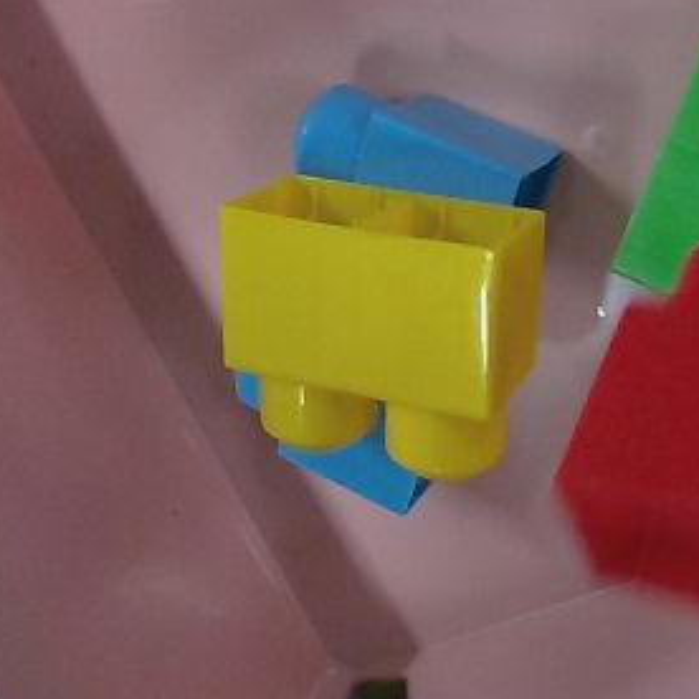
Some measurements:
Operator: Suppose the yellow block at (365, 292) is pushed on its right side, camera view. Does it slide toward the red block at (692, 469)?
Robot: no
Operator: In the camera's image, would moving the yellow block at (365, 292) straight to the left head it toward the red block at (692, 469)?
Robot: no
